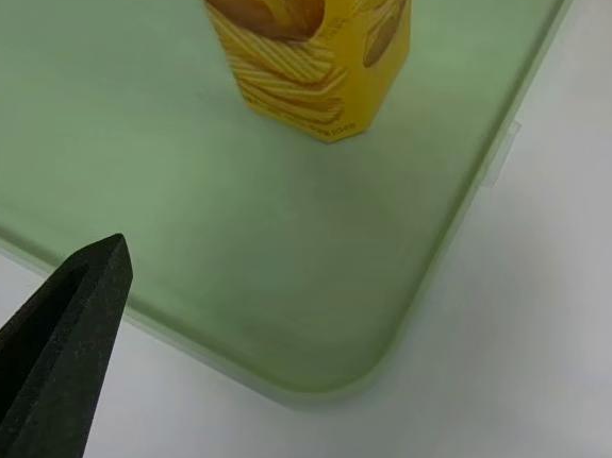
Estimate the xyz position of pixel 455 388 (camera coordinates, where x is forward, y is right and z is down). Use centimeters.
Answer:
(24.9, 5.5, 5.9)

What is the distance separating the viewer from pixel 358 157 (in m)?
0.283

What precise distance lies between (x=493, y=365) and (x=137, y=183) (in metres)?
0.161

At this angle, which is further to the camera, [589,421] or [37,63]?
[37,63]

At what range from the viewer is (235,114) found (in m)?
0.297

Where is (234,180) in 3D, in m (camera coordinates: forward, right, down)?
(0.287, -0.029, -0.020)

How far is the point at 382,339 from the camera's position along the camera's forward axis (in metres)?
0.258

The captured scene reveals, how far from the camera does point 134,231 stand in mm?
286

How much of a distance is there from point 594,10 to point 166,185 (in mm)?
193

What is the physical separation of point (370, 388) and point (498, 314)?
0.056 meters

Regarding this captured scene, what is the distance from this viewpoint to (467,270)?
10.37 inches

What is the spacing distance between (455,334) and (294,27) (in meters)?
0.124

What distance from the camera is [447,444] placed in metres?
0.243

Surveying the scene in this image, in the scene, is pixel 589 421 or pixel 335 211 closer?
pixel 589 421

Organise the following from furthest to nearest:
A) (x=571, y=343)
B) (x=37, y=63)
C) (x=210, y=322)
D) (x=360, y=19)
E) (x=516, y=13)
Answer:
(x=37, y=63) → (x=516, y=13) → (x=210, y=322) → (x=571, y=343) → (x=360, y=19)

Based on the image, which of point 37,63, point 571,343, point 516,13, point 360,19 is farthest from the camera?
point 37,63

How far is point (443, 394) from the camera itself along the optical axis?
0.818 feet

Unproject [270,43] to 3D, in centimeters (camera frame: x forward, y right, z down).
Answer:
(23.1, -1.1, -6.0)

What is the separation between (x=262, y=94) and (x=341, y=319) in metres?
0.092

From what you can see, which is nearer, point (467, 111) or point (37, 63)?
point (467, 111)

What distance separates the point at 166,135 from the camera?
0.299 m

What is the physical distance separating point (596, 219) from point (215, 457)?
0.171 metres

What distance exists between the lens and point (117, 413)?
0.264m
